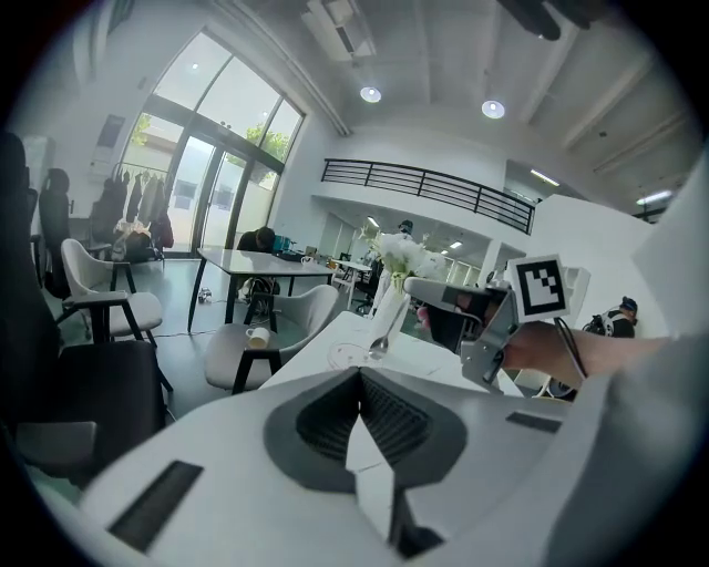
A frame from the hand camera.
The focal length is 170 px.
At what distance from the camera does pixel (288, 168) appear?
148.2 in
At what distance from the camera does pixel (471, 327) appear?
7.0 in
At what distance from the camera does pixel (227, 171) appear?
105.2 in
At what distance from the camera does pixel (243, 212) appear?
135.6 in
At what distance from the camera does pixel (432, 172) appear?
142.7 in
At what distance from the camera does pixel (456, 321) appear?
7.7 in
